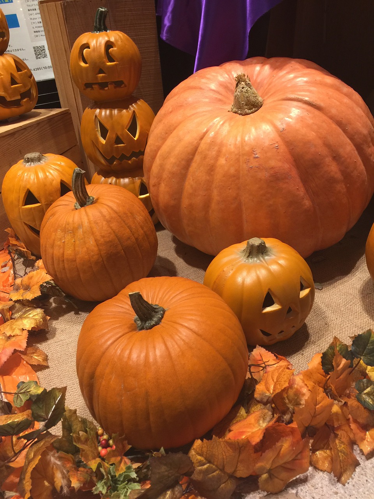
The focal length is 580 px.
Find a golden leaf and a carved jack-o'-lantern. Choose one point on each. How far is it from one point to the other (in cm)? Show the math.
Golden leaf: at (313, 410), depth ≈ 85.0 cm
Carved jack-o'-lantern: at (263, 287), depth ≈ 96.2 cm
Difference across the image ≈ 18.3 cm
Depth difference = 96.2 - 85.0 = 11.2 cm
Straight-line distance = sqrt(difference across the image^2 + depth difference^2) = sqrt(18.3^2 + 11.2^2) = 21.5 cm
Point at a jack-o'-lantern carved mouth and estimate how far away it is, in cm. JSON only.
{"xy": [121, 156], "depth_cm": 137.5}
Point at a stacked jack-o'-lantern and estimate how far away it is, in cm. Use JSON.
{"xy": [112, 107], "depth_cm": 134.1}
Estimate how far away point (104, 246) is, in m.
1.101
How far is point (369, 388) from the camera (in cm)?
88.5
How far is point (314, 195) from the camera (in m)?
1.121
